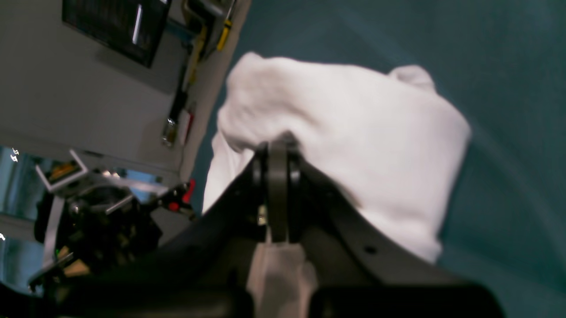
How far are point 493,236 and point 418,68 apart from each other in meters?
0.105

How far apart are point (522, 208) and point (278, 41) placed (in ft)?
1.151

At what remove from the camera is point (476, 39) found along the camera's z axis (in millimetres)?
133

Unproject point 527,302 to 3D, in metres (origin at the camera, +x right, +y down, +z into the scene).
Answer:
(0.092, 0.054, 0.090)

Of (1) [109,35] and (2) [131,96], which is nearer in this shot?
(1) [109,35]

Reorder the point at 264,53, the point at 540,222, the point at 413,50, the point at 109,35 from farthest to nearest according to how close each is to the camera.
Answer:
1. the point at 109,35
2. the point at 264,53
3. the point at 413,50
4. the point at 540,222

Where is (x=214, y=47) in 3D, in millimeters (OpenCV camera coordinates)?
(-229, -372, 807)

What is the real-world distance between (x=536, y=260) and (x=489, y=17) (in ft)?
0.409

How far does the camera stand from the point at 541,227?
9.2 centimetres

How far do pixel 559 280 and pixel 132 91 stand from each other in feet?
4.742

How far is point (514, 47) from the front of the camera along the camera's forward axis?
117 millimetres

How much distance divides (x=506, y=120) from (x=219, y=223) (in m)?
0.133

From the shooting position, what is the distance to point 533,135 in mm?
101

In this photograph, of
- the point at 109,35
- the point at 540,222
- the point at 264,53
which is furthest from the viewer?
the point at 109,35

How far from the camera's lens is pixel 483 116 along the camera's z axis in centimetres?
11.9

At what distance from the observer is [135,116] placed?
1.233 meters

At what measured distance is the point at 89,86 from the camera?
1134 millimetres

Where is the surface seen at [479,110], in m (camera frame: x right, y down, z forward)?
(0.099, -0.025, 0.121)

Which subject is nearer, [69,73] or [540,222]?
[540,222]

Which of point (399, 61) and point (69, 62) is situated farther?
point (69, 62)

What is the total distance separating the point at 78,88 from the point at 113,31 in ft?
1.504

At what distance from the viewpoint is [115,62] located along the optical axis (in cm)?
113.5

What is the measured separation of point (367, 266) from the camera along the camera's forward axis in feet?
0.169
